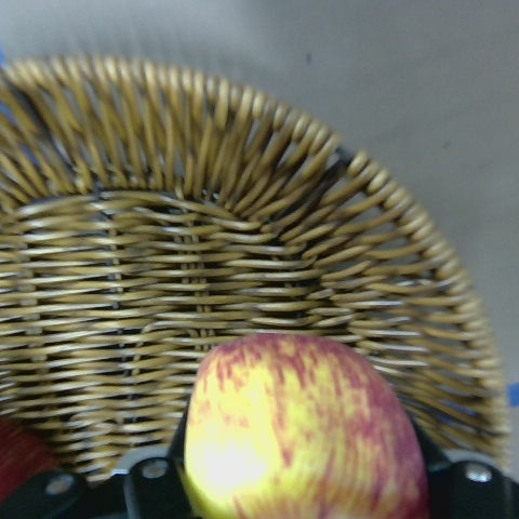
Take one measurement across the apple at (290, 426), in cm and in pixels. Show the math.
Physical span ≈ 5.4 cm
Opposite edges: (186, 426), (412, 426)
Span in pixels = 412 - 186 = 226 px
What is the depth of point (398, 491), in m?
0.11
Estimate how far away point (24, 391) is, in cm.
19.7
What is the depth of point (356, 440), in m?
0.11
